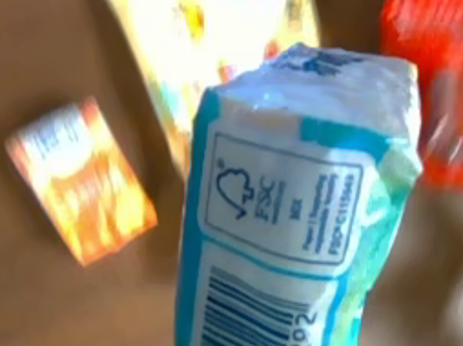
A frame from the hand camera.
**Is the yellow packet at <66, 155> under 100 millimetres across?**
Yes

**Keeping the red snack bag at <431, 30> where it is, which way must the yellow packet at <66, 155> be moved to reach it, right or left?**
Right

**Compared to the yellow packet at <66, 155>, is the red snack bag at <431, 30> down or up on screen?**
Up

